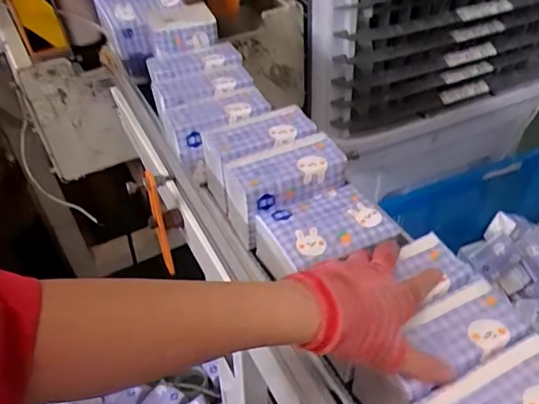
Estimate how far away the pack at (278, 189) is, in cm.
55.3
